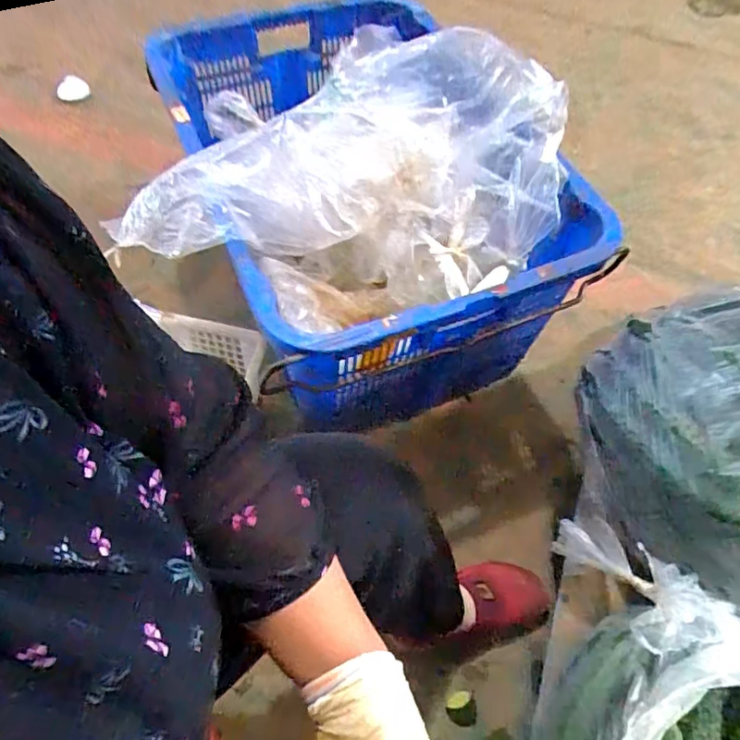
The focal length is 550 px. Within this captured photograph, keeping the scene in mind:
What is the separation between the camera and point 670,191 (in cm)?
120.6

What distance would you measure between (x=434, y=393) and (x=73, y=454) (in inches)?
24.00

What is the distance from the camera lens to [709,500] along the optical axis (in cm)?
48.3

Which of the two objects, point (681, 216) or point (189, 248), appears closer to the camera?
point (189, 248)

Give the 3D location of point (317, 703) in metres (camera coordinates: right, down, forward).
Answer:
(-0.032, 0.205, 0.338)

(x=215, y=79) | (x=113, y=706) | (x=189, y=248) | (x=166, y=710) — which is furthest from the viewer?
(x=215, y=79)

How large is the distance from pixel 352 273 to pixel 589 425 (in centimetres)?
37.8

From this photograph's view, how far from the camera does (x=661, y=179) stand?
1.204 meters

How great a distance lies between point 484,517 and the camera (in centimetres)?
86.3

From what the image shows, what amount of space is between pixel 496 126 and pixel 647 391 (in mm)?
351

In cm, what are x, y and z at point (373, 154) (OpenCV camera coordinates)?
(0.4, -26.5, 67.6)

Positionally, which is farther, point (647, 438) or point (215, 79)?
point (215, 79)

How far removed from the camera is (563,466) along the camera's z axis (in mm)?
888

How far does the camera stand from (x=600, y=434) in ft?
2.082

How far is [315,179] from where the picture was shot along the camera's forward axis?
64.3cm

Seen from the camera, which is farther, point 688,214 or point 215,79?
point 688,214

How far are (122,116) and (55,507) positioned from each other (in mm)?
1288

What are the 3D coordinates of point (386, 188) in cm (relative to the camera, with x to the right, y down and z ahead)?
(2.0, -22.0, 66.4)

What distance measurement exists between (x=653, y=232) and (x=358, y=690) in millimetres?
1165

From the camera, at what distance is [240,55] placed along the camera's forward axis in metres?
0.860

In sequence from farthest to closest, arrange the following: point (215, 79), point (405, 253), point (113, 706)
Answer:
point (215, 79)
point (405, 253)
point (113, 706)

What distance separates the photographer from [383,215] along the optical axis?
68.7 cm

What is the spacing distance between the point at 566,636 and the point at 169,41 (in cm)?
95.7
